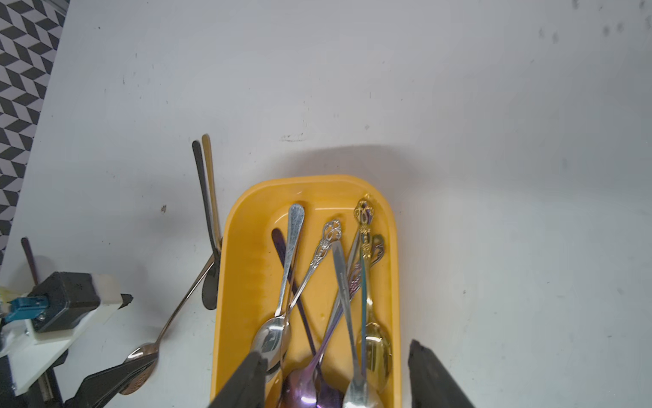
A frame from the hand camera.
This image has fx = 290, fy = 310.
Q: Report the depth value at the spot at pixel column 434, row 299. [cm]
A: Approximately 27.6cm.
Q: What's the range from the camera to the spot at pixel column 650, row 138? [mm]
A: Approximately 254mm.
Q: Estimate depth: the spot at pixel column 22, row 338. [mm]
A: Approximately 214mm.
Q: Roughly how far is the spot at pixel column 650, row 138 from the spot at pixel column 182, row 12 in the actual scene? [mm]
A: Approximately 585mm.
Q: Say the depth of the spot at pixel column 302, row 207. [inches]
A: Approximately 11.9in.
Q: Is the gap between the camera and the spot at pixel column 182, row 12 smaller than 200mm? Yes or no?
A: No.
